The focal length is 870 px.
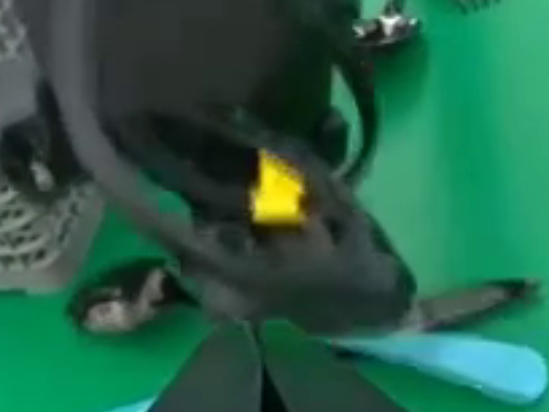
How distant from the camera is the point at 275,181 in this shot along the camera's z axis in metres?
0.257

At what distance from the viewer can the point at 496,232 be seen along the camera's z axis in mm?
354

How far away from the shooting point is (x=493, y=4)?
1.507 feet

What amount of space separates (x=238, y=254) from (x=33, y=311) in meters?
0.189

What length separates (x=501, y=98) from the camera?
1.337 ft

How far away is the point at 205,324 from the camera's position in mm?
359

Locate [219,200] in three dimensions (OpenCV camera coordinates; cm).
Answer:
(-1.6, -0.2, 25.2)

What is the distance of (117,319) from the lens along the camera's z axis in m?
0.360

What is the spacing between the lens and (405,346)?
0.318 m

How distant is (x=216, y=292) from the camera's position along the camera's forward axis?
0.760 ft

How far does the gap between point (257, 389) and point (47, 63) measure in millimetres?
120

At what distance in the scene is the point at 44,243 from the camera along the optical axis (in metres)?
0.379

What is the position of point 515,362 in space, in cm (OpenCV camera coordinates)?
(8.0, 5.3, 30.3)

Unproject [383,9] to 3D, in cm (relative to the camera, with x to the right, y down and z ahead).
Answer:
(5.8, -10.6, 48.2)
